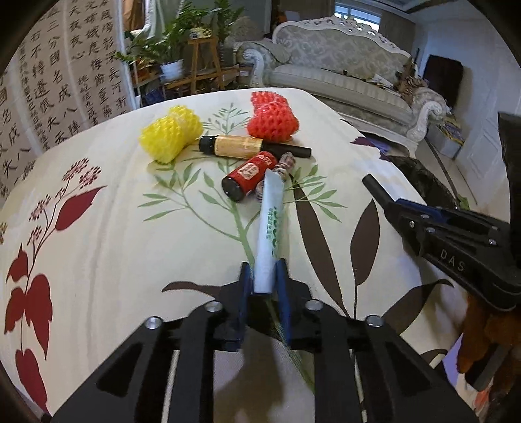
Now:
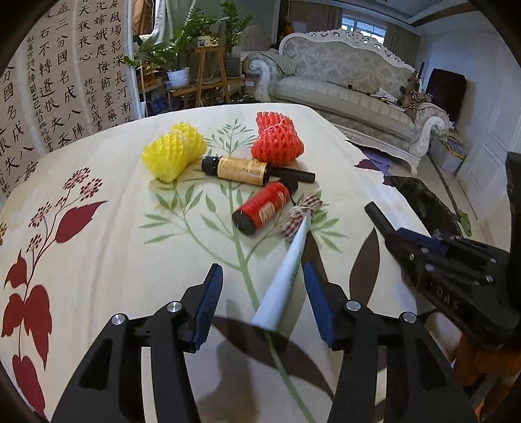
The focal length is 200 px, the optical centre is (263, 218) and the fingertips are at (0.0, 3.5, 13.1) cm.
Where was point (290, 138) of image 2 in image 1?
[285, 114]
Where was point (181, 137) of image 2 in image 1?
[178, 119]
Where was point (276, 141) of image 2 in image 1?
[271, 117]
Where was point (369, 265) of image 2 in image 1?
[370, 234]
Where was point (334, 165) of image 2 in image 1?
[330, 141]
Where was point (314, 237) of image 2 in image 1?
[312, 207]
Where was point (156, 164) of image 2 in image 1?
[154, 146]
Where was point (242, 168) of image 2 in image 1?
[238, 145]
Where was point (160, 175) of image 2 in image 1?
[158, 156]
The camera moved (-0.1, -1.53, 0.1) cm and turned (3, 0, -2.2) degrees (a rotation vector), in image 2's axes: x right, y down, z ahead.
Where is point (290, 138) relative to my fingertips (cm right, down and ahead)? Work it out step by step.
Match in image 1: (285, 114)
Lens distortion: too large to triangulate
Estimated depth ≈ 18.7 cm
Right of the camera ≈ 2.7 cm
Down from the camera ≈ -8.0 cm
Offset = (right, down, depth) - fingertips = (2.7, -8.0, 18.7) - (0.0, 3.5, 13.1) = (2.7, -11.5, 5.6) cm
Between the fingers? no
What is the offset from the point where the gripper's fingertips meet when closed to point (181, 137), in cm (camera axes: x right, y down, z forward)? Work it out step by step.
Match in image 1: (178, 119)
Lens distortion: too large to triangulate
Estimated depth ≈ 18.8 cm
Right of the camera ≈ -8.7 cm
Down from the camera ≈ -8.6 cm
Offset = (right, down, depth) - fingertips = (-8.7, -8.6, 18.8) - (0.0, 3.5, 13.1) = (-8.7, -12.1, 5.7) cm
Between the fingers? no
